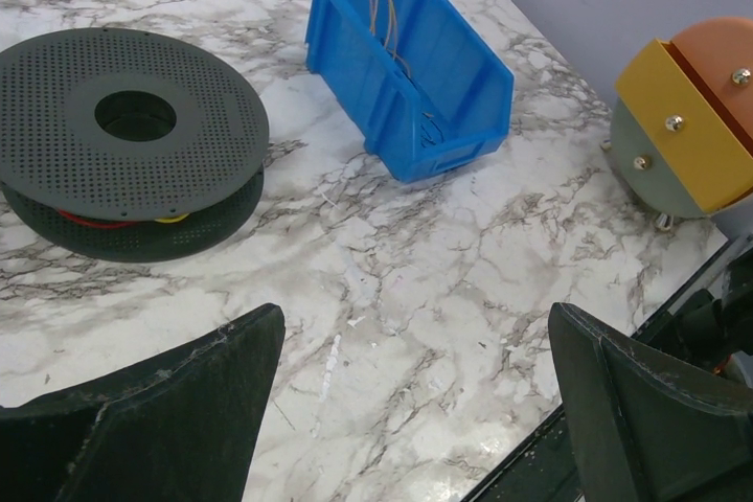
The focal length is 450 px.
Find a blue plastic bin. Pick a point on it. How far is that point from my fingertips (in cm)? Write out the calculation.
Where the fingertips would meet: pixel (418, 313), depth ≈ 14.9 cm
Blue plastic bin: pixel (415, 133), depth ≈ 44.7 cm
Forward = object depth - fingertip depth = 44.7 - 14.9 = 29.8 cm
Right of the fingertips ≈ -1.7 cm
Down from the fingertips ≈ -14.0 cm
Straight-line distance = √(forward² + right² + down²) = √(29.8² + (-1.7)² + (-14.0)²) = 33.0 cm
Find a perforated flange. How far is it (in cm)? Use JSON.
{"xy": [132, 131], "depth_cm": 37.1}
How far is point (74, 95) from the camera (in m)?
0.343
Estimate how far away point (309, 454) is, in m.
0.345
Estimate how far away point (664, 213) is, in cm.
66.5
